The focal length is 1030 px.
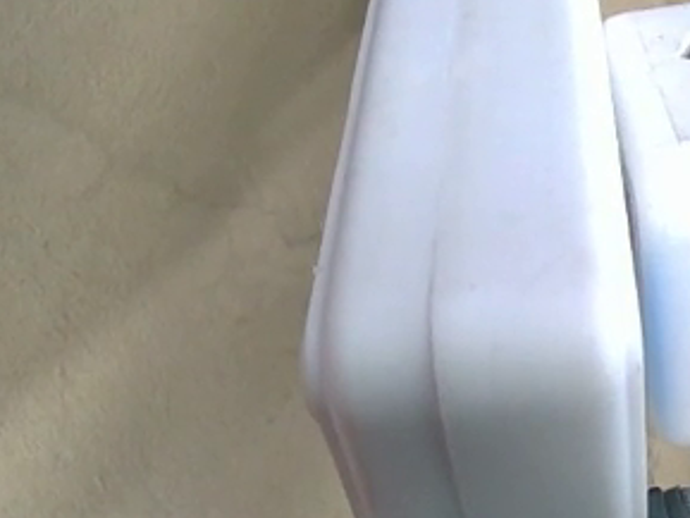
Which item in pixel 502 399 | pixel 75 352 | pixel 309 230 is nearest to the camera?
pixel 502 399

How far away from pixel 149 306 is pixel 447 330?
169 mm

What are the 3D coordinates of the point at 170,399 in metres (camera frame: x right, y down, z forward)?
(-0.038, 0.033, 0.249)

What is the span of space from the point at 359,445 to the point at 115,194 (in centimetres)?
16.8

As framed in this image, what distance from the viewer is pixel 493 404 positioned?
0.091m

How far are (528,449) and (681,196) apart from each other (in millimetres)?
52

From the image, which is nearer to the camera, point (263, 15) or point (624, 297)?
point (624, 297)

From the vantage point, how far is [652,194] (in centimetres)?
13.1

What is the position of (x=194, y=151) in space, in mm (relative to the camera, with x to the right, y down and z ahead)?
(-34, -25, 267)

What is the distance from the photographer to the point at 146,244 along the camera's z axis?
254 mm

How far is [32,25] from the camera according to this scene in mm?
249

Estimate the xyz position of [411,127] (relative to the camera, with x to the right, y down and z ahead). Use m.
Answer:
(0.007, -0.014, 0.112)

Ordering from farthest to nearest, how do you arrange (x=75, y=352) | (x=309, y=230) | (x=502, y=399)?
1. (x=309, y=230)
2. (x=75, y=352)
3. (x=502, y=399)

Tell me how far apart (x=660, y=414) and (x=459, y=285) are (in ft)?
0.228

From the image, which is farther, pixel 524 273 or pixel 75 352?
pixel 75 352

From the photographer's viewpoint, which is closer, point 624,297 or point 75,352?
point 624,297

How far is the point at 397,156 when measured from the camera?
0.108 m

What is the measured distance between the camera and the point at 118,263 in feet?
0.817

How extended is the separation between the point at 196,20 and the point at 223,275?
0.064 metres

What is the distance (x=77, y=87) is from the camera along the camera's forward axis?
0.828 ft

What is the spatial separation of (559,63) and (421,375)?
45mm

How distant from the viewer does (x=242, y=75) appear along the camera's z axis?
279 millimetres

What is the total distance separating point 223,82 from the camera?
0.905 ft
